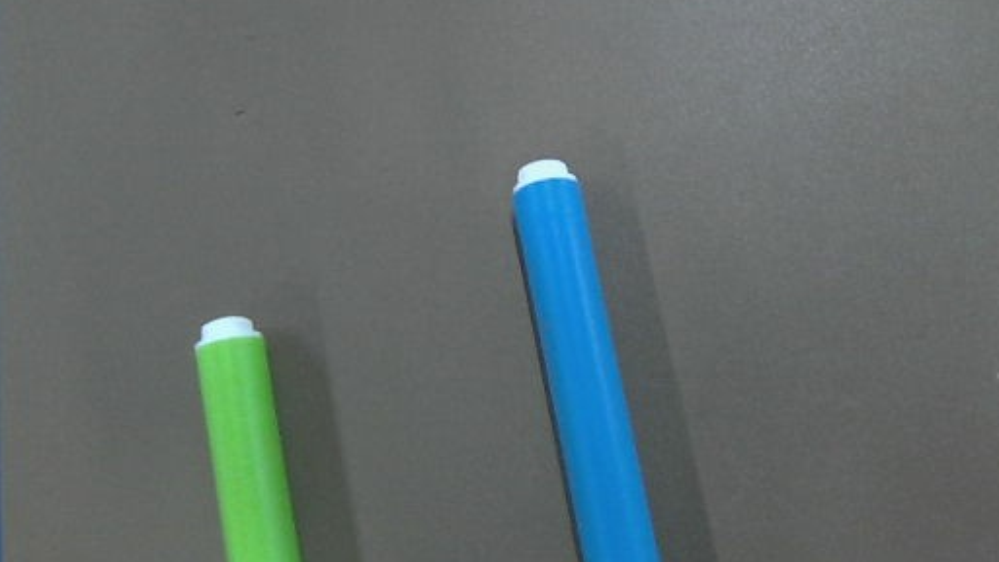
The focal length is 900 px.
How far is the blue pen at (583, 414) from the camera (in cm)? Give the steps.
Real size ≈ 1.6 cm
Edges: (554, 420), (626, 406)
Apparent size = sqrt((626 - 554)^2 + (420 - 406)^2) = 73 px
Distance = focal length * real size / apparent size = 900 * 1.6 / 73 = 19.7 cm
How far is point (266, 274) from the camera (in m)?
0.225
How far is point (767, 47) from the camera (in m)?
0.221
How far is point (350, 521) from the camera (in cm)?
20.6
